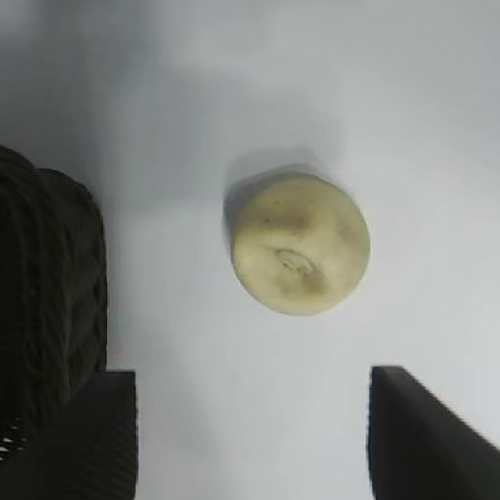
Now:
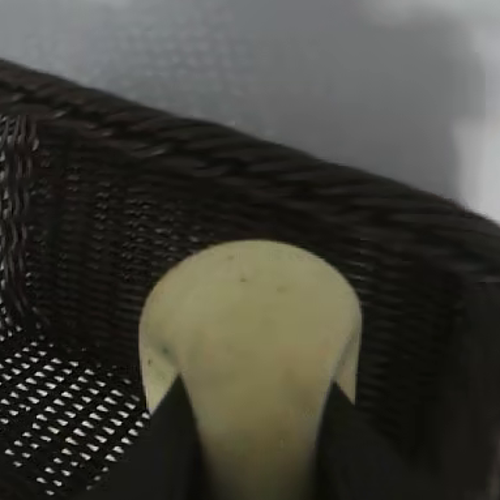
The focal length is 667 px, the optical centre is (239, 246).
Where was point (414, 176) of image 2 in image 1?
[33, 155]
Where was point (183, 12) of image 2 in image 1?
out of view
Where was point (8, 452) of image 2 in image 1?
out of view
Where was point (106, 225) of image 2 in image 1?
out of view
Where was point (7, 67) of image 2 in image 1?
out of view
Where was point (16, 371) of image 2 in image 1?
out of view
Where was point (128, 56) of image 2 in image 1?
out of view
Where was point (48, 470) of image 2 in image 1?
out of view
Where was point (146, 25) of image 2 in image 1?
out of view
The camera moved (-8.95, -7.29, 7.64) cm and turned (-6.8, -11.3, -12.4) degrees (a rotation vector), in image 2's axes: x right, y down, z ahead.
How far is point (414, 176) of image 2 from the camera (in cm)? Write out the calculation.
In image 1: (33, 155)
Lens distortion: small
Without the rotation = (33, 155) rotated by (6.8, 11.3, 12.4) degrees = (198, 50)
Shift in x = 198 - 414 = -216 px
Pixels from centre = 198 - 239 = -41 px
Depth = (focal length · move right - pixels from centre · move ahead) / shift = (667 · (-8.95) - (-41) · 7.64) / (-216) = (-5969.65 - (-313.24)) / (-216) = -5656.41 / (-216) = 26.2 cm
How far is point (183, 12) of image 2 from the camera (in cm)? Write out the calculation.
In image 1: out of view, so can't triangulate
Depth ≈ 29.6 cm
